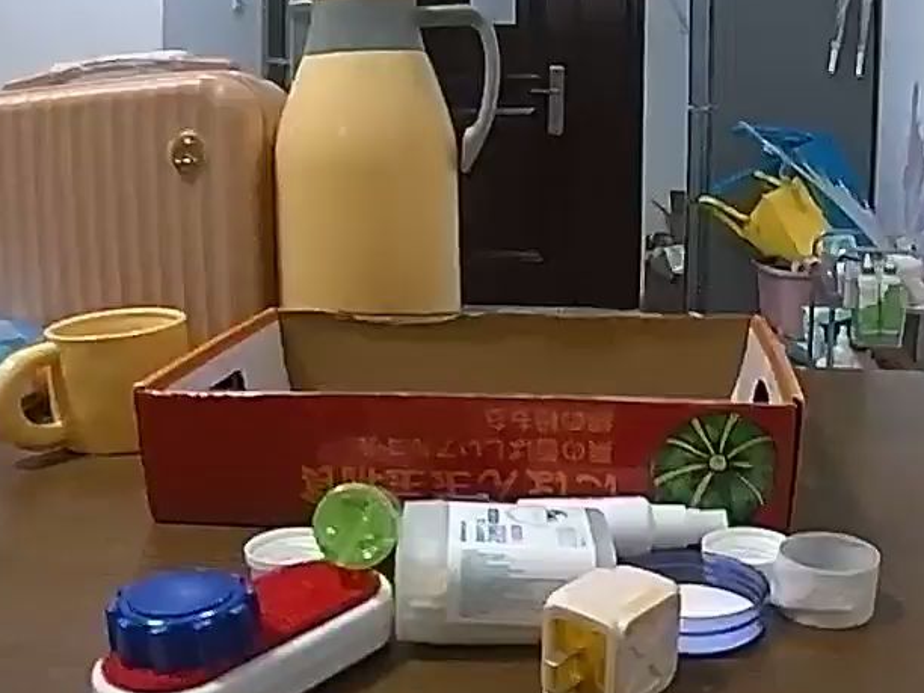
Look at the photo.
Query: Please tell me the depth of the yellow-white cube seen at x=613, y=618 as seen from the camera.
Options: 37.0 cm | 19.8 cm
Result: 37.0 cm
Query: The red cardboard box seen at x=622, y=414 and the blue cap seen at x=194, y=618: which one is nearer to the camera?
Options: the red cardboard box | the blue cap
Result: the blue cap
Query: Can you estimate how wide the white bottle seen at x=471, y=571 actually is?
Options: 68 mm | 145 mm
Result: 68 mm
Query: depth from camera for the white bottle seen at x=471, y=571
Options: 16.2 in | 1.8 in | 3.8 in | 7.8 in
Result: 16.2 in
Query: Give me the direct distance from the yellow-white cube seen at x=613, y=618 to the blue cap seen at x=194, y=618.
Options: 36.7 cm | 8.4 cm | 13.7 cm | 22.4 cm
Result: 13.7 cm
